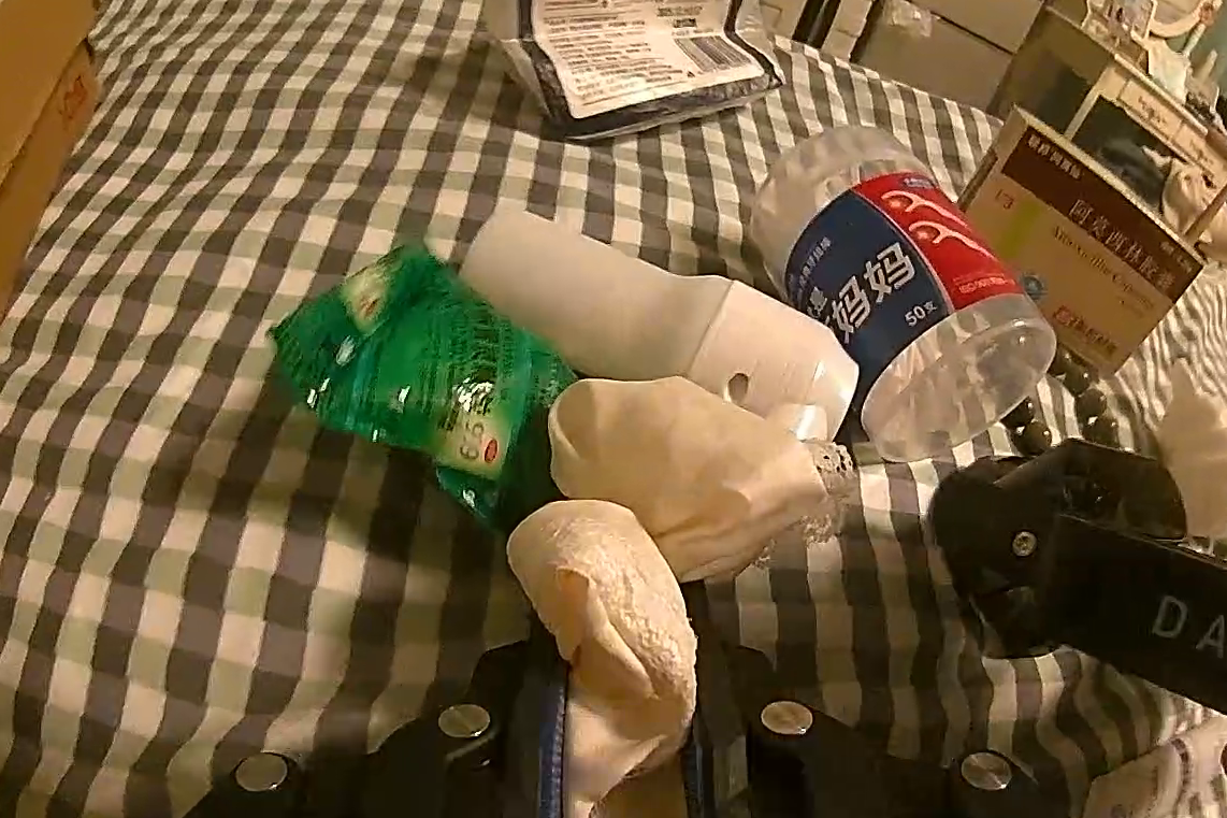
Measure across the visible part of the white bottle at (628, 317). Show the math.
Actual size: about 9.4 cm
Opposite edges: (462, 263), (853, 392)
Size in the image = sqrt((853 - 462)^2 + (392 - 263)^2) = 412 px
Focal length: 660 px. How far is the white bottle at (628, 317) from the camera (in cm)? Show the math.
Distance = focal length * actual size / size in the image = 660 * 9.4 / 412 = 15.1 cm
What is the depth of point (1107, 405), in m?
0.23
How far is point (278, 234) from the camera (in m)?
0.17
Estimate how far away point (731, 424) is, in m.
0.11
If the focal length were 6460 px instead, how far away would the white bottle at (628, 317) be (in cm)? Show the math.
Distance = focal length * actual size / size in the image = 6460 * 9.4 / 412 = 147.4 cm
